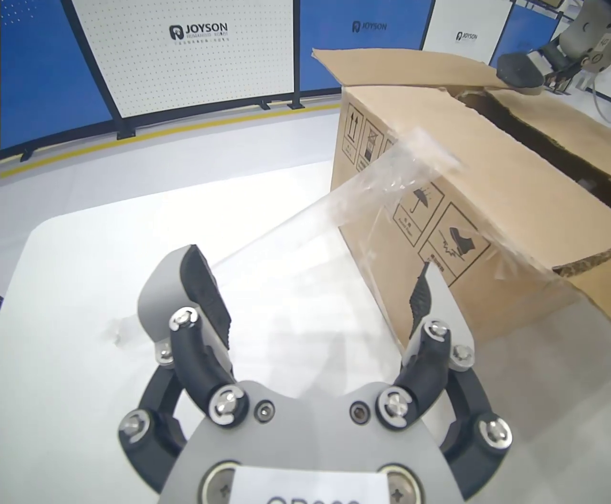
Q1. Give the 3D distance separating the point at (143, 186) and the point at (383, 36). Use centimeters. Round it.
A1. approx. 257 centimeters

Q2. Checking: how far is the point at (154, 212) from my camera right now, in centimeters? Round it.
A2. approx. 33 centimeters

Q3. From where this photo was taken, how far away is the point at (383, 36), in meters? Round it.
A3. approx. 2.12 meters

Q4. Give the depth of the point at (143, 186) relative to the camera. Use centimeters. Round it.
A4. approx. 135 centimeters

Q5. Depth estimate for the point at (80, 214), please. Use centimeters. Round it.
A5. approx. 32 centimeters

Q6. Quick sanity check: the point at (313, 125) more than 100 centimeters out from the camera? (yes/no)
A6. yes

